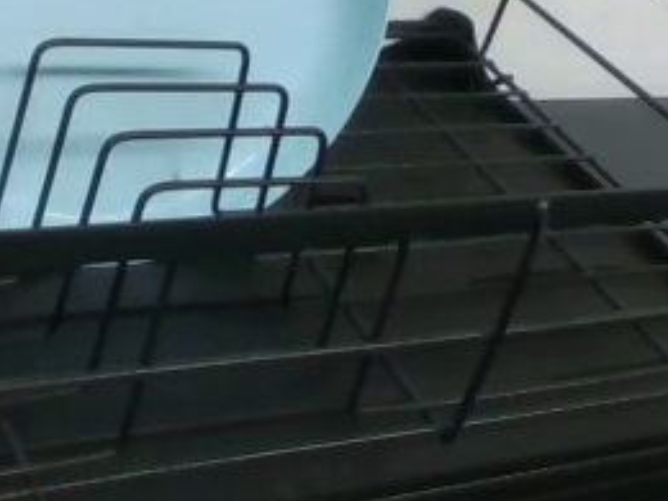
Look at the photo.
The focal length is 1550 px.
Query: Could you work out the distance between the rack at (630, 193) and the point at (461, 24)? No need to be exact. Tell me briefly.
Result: Around 37 cm, point to point.
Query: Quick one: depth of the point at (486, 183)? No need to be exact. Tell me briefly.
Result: Looks like 75 cm.
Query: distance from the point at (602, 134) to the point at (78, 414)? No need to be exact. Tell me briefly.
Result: About 42 cm apart.
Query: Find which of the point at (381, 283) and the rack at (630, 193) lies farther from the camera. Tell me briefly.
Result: The point at (381, 283), I'd say.
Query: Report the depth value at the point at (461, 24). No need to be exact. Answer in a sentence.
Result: I'd say 83 cm.
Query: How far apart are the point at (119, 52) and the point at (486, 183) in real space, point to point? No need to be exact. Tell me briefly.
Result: Straight line: 23 cm.
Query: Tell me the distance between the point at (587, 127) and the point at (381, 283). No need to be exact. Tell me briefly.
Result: About 25 cm.
